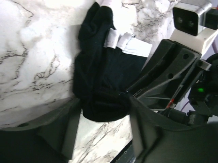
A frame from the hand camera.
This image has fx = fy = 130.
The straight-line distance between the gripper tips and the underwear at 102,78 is 2.5 centimetres.
